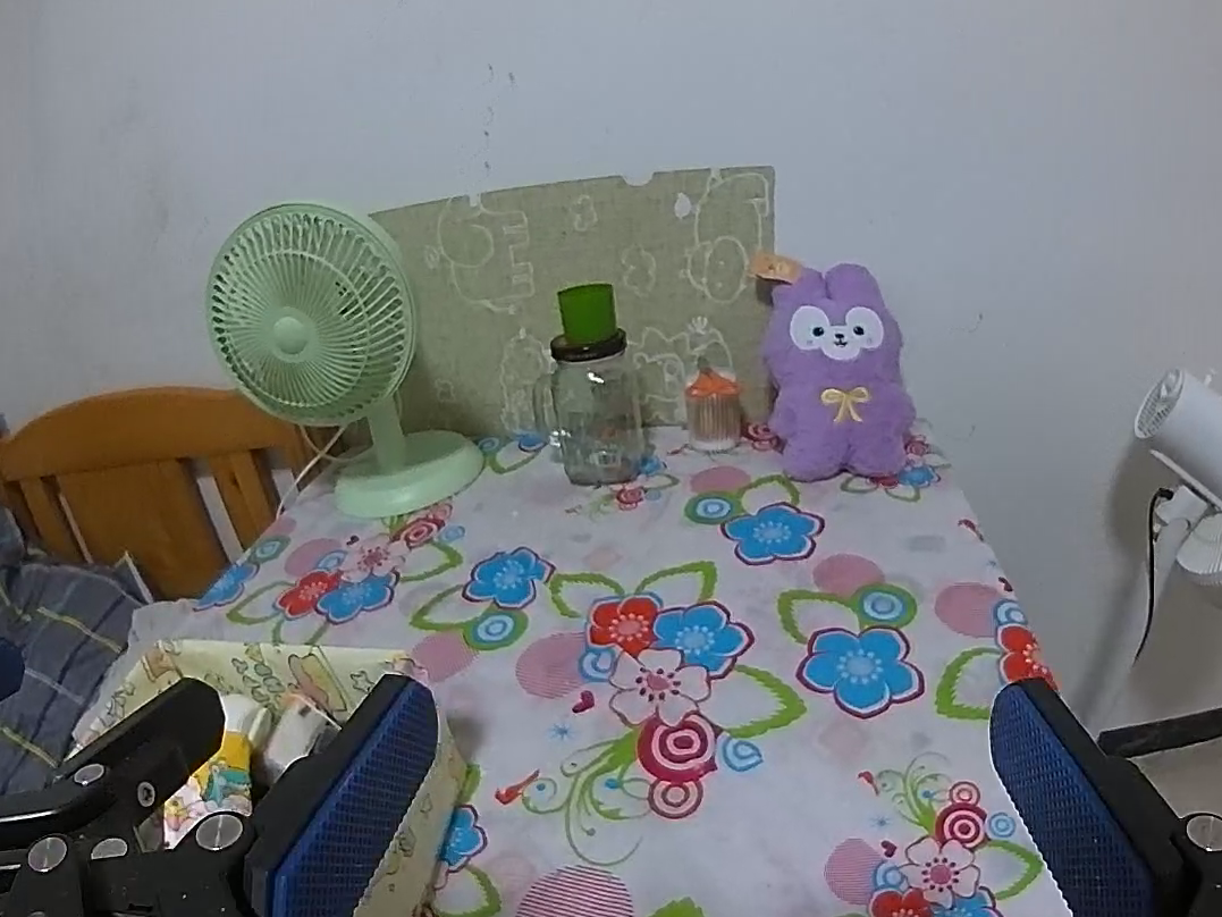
Where, right or left, would the purple plush be in a top-bottom flipped copy of the picture?
Answer: right
To get the purple plush out of the picture by the longest sideways route, do I slide it left or right?
Answer: left
